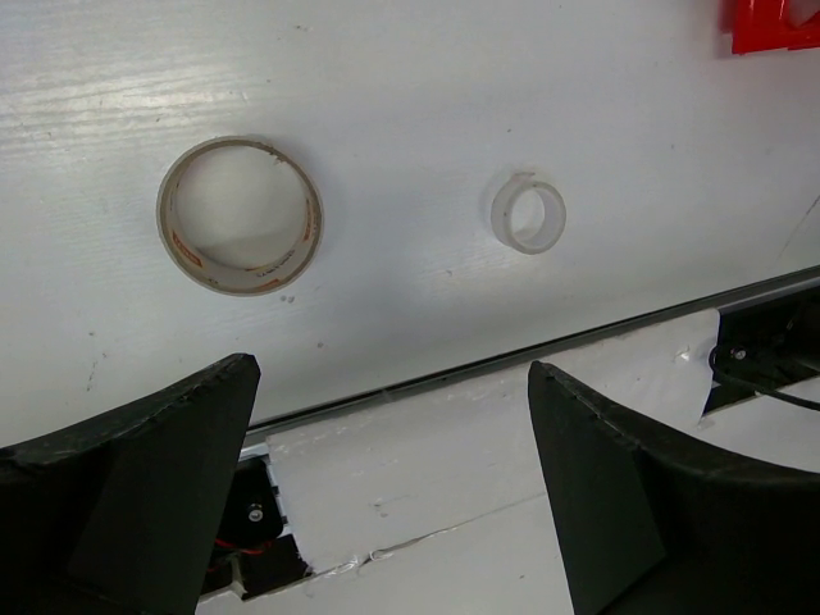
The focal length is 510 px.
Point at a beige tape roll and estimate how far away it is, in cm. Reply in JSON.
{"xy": [272, 276], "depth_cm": 29.6}
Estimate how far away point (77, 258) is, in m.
0.285
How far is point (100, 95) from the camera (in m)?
0.263
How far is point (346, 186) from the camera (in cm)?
31.9
